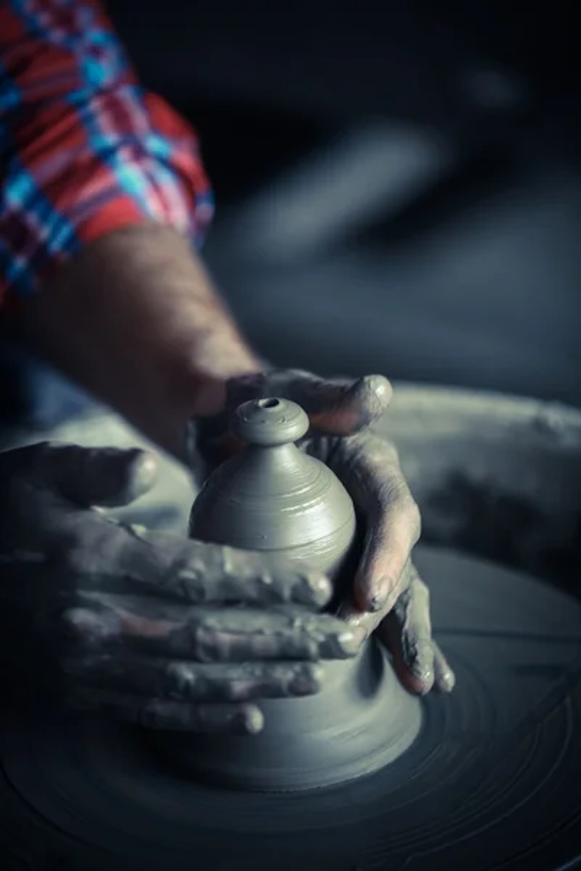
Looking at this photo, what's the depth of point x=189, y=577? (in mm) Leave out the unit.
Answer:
696
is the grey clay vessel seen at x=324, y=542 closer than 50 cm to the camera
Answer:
No.
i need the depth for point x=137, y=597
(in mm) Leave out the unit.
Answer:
711
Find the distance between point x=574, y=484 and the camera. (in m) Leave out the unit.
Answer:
0.973
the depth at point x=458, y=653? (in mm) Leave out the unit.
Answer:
828
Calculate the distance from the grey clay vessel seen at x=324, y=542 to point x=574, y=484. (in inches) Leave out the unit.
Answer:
11.2
